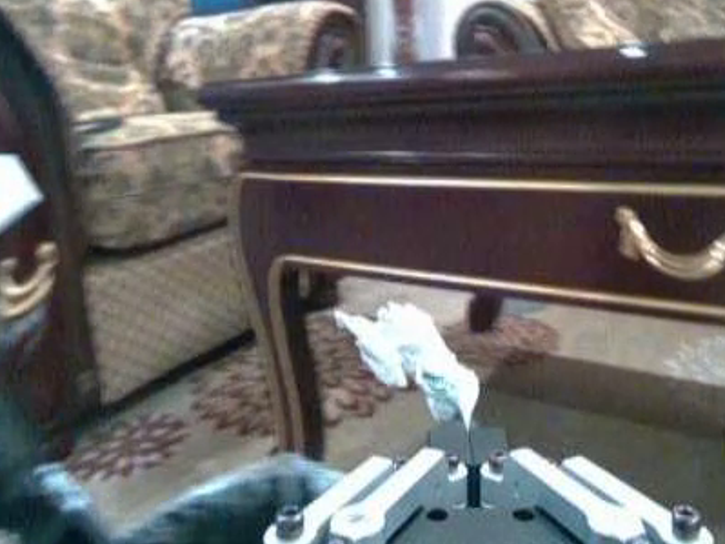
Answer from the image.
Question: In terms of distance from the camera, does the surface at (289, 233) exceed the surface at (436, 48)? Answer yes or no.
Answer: No

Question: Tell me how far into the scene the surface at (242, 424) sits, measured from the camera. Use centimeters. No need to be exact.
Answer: 123 centimeters

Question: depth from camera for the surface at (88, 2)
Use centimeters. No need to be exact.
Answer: 165 centimeters

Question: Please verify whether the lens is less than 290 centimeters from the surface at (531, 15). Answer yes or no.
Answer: Yes

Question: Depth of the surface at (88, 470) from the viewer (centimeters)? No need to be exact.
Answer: 115 centimeters

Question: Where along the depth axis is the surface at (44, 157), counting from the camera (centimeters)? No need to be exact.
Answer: 110 centimeters

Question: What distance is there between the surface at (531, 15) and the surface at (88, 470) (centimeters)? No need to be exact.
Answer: 148 centimeters

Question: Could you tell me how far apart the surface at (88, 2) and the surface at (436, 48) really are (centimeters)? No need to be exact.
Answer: 168 centimeters

